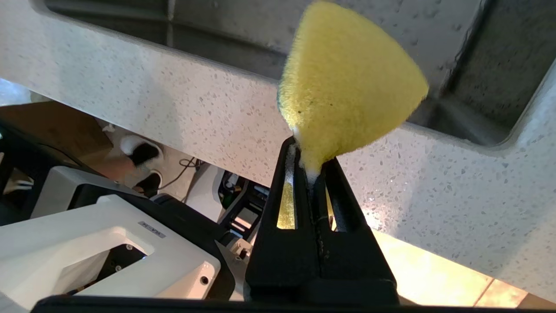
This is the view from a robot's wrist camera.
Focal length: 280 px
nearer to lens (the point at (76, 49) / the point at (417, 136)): The point at (417, 136).
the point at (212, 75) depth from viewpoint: 270 mm.
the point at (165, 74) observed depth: 287 mm.
